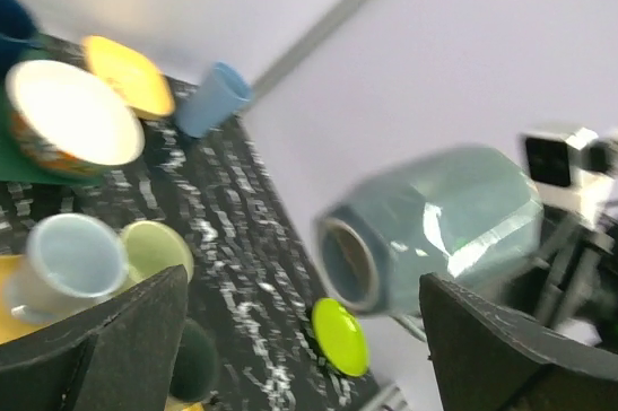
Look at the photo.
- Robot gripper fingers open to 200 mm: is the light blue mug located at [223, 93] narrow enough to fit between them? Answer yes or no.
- yes
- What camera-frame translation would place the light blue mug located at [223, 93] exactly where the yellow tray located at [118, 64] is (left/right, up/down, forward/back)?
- 171 mm left, then 42 mm up, then 21 mm back
